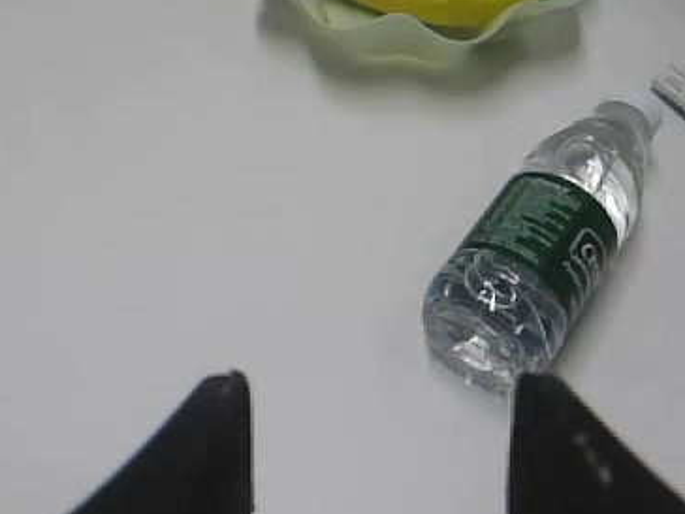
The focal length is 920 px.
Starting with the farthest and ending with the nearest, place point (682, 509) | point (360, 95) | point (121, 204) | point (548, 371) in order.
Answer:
point (360, 95) > point (121, 204) > point (548, 371) > point (682, 509)

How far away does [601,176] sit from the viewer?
414 millimetres

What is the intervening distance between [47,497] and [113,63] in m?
0.274

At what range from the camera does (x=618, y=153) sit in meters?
0.426

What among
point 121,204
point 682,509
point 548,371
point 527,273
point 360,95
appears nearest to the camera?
point 682,509

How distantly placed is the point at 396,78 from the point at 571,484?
465 mm

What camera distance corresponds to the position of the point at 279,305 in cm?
43.7

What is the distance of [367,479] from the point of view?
0.383 m

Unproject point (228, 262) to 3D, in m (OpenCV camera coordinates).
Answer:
(-0.056, 0.003, 0.455)

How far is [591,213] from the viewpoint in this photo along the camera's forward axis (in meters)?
0.400

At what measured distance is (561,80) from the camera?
21.01 inches

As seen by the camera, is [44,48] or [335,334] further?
[44,48]

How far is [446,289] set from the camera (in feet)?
1.259

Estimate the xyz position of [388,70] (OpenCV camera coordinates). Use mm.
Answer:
(27, -111, 542)

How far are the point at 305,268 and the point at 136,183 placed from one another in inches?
4.26

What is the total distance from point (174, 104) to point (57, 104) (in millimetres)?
67

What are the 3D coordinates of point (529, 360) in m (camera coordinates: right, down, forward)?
(0.075, 0.041, 0.376)

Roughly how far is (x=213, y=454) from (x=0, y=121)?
1.543 feet

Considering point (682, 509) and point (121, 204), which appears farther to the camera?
point (121, 204)

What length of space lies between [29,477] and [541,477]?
0.328 m

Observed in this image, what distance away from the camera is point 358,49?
53.4 centimetres

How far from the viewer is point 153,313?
1.432ft
